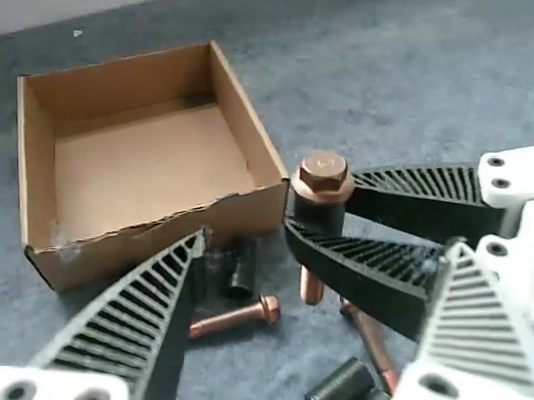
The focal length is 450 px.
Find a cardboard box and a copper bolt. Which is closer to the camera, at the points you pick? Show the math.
Cardboard box: at (146, 148), depth ≈ 34.9 cm
Copper bolt: at (264, 309), depth ≈ 26.1 cm
Depths: 26.1 < 34.9
Answer: copper bolt
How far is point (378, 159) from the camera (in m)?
0.339
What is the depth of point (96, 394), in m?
0.072
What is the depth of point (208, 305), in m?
0.271
